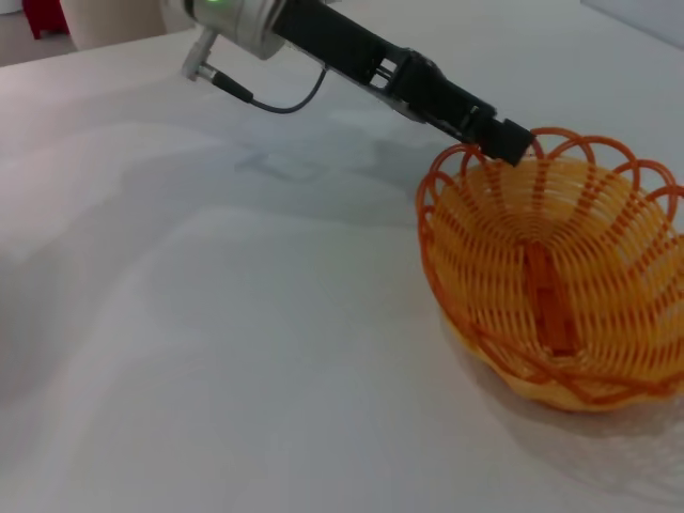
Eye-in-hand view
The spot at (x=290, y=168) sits 43cm from the camera.
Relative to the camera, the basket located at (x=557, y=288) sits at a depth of 31cm.
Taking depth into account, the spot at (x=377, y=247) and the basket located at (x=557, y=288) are 10cm apart.
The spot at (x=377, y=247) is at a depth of 35cm.
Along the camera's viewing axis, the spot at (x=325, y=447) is 25cm out.
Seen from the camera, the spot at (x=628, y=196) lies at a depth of 33cm.
